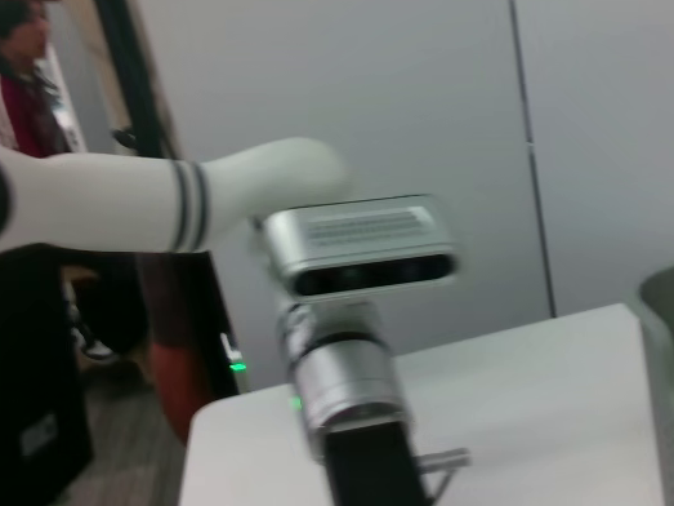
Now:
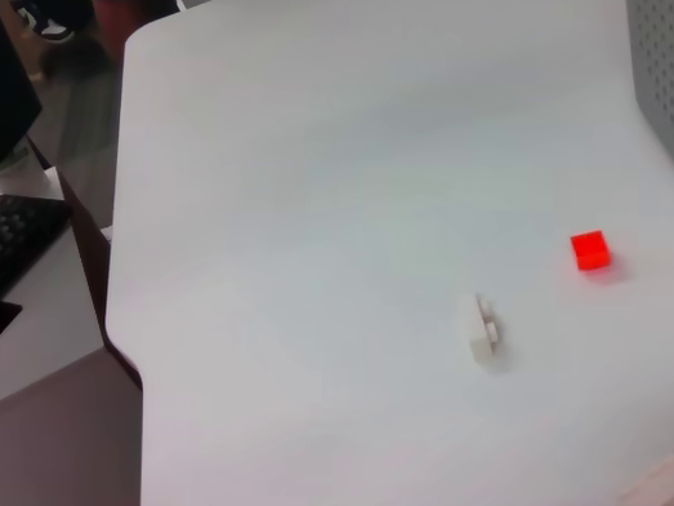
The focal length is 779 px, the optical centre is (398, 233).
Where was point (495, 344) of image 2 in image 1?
out of view
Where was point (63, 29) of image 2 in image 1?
[109, 351]
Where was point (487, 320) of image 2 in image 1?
out of view
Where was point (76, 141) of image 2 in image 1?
[93, 462]
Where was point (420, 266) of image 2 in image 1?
out of view
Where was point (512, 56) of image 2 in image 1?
[553, 498]
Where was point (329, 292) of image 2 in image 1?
out of view
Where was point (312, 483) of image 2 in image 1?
out of view
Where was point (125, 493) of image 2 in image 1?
out of view
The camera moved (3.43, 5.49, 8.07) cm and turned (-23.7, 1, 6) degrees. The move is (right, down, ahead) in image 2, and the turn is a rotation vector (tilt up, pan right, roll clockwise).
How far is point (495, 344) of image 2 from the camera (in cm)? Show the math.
Same point in image 1: out of view, so can't triangulate
Depth by eye: about 37.6 cm
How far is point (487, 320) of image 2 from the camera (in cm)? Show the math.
Same point in image 1: out of view, so can't triangulate
Depth by eye: about 38.3 cm
